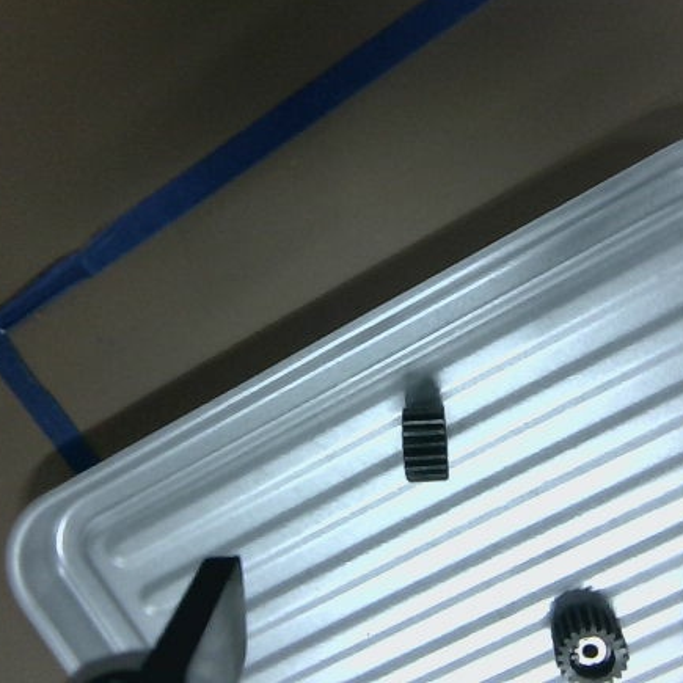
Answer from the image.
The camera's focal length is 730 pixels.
fingertips to the ribbed metal tray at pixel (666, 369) (inches): 3
the small black gear at pixel (589, 644) in-plane end effector correction (inches; positive means right and up): +2, -2
TCP to the small black gear at pixel (589, 644) along tool axis (inches): 2
